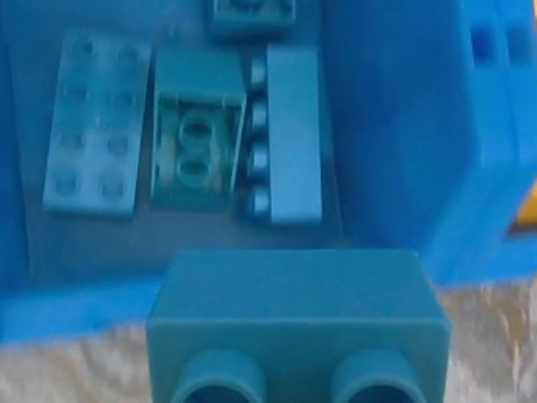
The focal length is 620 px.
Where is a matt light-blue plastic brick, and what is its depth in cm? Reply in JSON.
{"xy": [299, 362], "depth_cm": 6.5}
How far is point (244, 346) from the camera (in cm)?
6.4
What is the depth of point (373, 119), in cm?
20.8
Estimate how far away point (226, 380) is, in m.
0.061
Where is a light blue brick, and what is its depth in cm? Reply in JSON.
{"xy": [201, 98], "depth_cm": 22.2}
